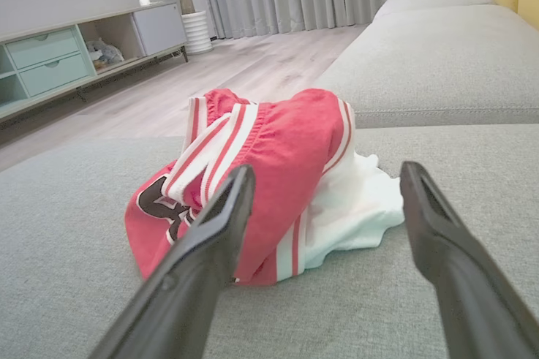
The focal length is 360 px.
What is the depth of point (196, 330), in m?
0.067
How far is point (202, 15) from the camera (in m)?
3.325
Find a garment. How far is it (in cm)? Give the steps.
Location: (326, 198)
Edges: (264, 103), (264, 284)
Apparent span = 284 − 103 = 181 px
Actual span ≈ 11.7 cm
Depth = focal length × actual span ÷ apparent span = 360 × 11.7 ÷ 181 = 23.3 cm
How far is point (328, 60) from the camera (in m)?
2.471
